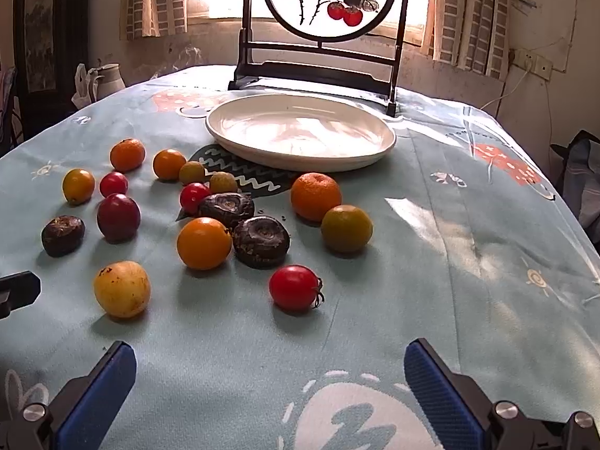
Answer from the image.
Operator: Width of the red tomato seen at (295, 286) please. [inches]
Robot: 1.3 inches
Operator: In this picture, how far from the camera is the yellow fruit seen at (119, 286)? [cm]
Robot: 18.3 centimetres
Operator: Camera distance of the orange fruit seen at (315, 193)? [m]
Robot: 0.271 metres
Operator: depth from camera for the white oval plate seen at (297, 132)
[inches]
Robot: 17.3 inches
